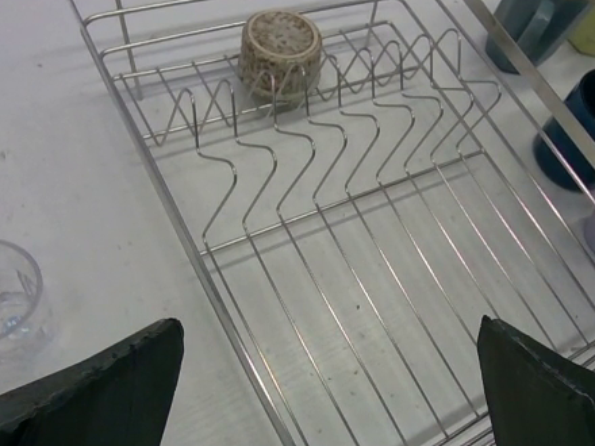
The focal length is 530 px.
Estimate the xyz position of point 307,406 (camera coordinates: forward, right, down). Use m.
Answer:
(0.367, 0.007, 0.130)

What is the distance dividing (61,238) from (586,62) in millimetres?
592

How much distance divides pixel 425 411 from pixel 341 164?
0.223 m

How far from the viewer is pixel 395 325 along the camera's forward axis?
16.03 inches

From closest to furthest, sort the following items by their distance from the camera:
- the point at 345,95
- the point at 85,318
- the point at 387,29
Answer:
1. the point at 85,318
2. the point at 345,95
3. the point at 387,29

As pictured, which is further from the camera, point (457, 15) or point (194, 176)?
point (457, 15)

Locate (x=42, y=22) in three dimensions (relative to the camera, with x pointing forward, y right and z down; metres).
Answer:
(0.498, -0.220, -0.174)

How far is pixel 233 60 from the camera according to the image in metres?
0.514

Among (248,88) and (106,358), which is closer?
(106,358)

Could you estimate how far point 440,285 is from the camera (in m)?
0.429

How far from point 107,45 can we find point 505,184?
15.19 inches

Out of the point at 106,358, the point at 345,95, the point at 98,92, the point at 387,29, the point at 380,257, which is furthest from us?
the point at 387,29

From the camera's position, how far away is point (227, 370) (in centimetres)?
37.1

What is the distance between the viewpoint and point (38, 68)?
0.473 metres

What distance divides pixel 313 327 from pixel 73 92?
0.280 meters

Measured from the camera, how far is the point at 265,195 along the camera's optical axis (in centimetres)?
44.6

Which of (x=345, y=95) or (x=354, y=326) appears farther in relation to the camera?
(x=345, y=95)

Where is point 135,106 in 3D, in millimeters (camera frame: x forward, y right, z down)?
(470, -135, -98)

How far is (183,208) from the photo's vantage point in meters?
0.429

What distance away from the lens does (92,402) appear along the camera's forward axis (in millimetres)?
100

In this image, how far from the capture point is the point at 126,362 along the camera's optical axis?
0.377 feet

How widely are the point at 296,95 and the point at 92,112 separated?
16.8 centimetres

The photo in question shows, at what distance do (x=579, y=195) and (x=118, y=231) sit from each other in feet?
1.407
